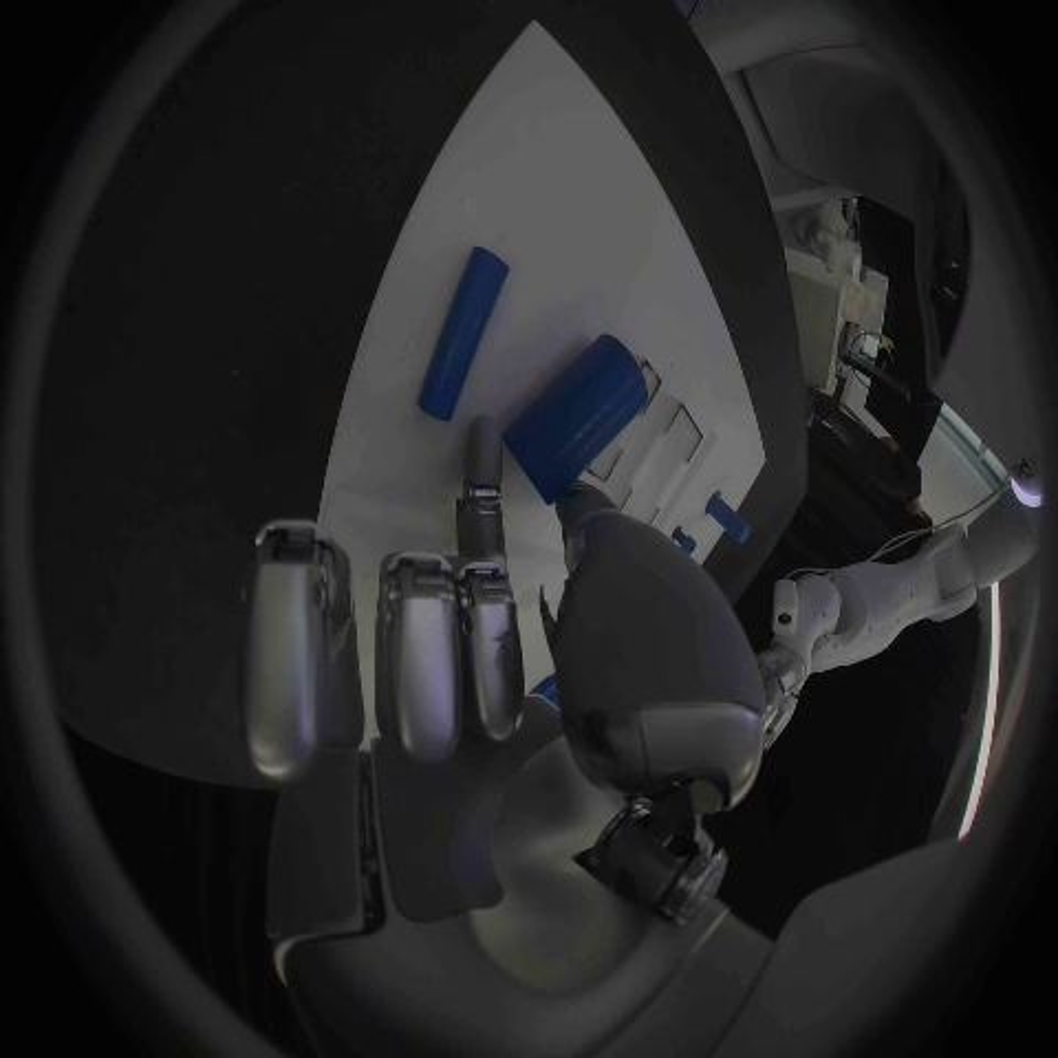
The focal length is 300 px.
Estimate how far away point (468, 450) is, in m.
0.118
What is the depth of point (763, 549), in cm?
45.4
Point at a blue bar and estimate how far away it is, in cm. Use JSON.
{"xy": [472, 307], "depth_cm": 8.8}
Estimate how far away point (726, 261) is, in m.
0.133
